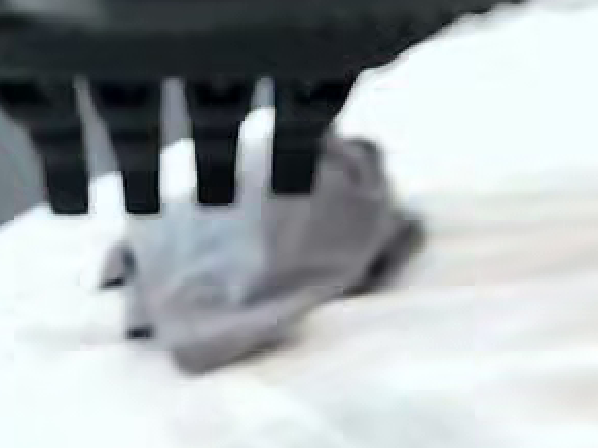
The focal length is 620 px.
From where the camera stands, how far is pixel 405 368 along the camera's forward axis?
273mm

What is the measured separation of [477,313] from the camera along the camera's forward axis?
0.297 meters

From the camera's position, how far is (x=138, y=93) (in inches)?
4.37

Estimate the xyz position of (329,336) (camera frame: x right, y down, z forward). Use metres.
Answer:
(0.014, 0.056, 0.316)

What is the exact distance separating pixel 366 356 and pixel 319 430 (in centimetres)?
4.8

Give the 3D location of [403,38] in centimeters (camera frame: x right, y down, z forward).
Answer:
(1.3, -2.3, 7.8)

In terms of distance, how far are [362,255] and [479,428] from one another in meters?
0.130

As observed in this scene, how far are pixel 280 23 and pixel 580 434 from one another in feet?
0.638

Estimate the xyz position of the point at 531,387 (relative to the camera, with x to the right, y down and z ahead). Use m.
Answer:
(0.083, 0.059, 0.243)

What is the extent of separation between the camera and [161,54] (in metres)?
0.077

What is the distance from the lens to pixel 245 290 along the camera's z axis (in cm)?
32.4

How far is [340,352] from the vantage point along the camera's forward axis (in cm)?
30.0

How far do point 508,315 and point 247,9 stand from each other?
24.9cm

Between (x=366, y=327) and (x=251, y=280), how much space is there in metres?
0.062

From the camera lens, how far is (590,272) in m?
0.307

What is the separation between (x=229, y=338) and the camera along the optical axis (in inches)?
12.45

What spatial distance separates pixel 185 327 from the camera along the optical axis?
33.1 centimetres
